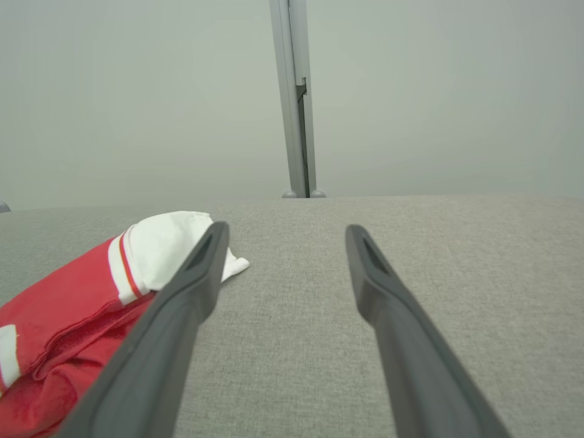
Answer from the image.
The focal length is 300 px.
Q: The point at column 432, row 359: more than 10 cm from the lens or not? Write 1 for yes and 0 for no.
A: 0
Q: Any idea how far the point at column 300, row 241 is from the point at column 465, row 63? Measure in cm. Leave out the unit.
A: 49.5
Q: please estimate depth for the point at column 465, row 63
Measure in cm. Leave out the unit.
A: 53.9
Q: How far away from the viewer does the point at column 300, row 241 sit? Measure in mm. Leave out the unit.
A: 317
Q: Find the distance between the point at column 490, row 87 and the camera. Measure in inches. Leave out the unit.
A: 21.8
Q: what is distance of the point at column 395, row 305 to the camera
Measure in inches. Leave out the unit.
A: 2.9
